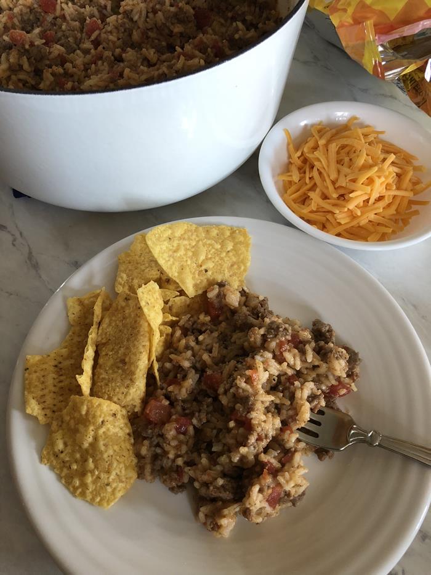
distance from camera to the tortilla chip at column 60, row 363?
The camera's distance to the tortilla chip at column 60, row 363 comes out to 0.475 m.
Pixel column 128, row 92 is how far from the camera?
The camera is separated from pixel column 128, row 92 by 0.416 m.
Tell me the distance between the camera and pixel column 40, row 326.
Relative to the camera, pixel column 40, row 326 sits at a depth of 0.490 m.
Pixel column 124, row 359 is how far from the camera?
Pixel column 124, row 359 has a depth from the camera of 0.466 m.
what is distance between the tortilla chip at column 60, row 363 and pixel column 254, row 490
The vector from the tortilla chip at column 60, row 363 to pixel column 254, row 490 has a length of 0.142 m.
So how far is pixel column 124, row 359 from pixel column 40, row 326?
As the crow flies, pixel column 124, row 359 to pixel column 40, row 326 is 0.063 m.
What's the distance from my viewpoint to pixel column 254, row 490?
Looking through the camera, pixel column 254, row 490 is about 0.421 m away.
